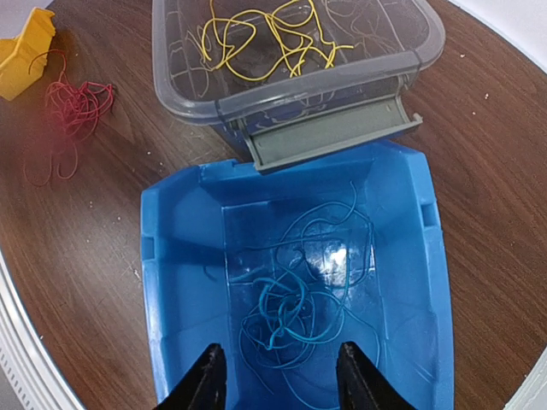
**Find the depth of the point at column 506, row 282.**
approximately 0.206 m

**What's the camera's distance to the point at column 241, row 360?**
approximately 0.222 m

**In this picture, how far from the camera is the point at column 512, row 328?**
approximately 0.194 m

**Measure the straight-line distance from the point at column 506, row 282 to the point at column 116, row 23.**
approximately 0.616 m

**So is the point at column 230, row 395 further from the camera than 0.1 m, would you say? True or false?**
true

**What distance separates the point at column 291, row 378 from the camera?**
approximately 0.213 m

